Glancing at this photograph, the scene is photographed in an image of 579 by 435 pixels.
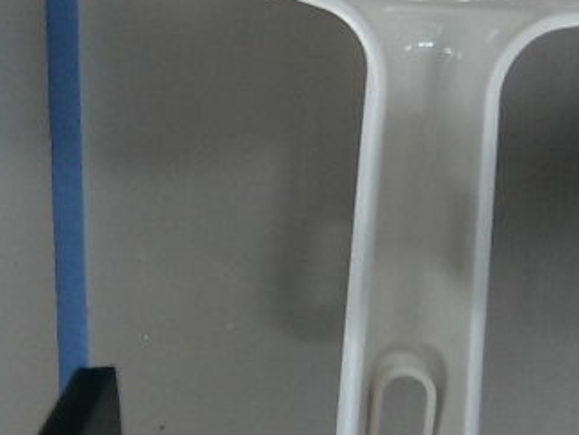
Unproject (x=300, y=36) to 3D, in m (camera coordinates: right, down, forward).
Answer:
(0.003, -0.055, 0.253)

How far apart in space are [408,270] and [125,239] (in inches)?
4.28

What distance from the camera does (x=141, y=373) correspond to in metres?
0.283

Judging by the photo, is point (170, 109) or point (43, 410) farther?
point (43, 410)

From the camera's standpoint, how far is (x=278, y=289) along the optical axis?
273 mm

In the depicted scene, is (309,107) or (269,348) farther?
(269,348)

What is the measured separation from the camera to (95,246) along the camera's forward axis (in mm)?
273

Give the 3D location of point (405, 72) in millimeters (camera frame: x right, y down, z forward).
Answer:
(27, -34, 195)

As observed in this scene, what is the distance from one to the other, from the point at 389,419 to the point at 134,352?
8.8 cm

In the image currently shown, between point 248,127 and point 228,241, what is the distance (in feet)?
0.124

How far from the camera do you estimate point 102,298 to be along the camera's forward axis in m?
0.277

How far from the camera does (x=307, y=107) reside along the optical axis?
25.8 centimetres

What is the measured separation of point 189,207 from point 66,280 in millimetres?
48

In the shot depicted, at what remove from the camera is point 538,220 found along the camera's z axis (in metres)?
0.263

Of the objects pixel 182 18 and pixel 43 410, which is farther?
pixel 43 410

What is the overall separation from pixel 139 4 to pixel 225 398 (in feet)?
0.432

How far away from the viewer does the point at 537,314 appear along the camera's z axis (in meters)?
0.271

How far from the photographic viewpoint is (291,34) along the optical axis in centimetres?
25.3

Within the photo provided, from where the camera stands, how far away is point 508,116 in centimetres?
25.5

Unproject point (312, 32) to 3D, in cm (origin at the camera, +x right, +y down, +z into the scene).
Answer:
(0.7, -5.6, 25.2)

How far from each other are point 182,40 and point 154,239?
0.065m
